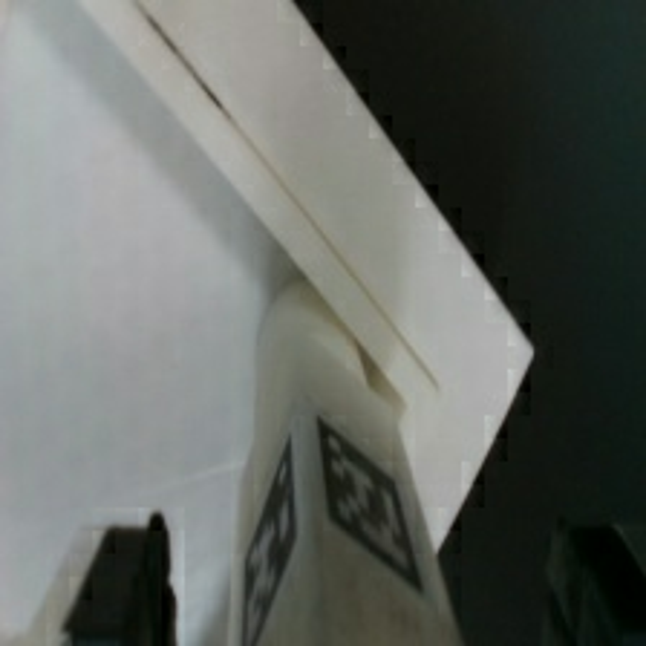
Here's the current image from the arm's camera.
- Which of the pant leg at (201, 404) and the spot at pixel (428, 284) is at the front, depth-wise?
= no pant leg in this image
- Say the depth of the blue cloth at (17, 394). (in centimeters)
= blue cloth not visible
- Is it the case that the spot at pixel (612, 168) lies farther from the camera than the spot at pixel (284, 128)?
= yep
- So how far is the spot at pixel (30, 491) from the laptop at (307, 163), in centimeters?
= can't see any laptop
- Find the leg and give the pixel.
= (341, 491)
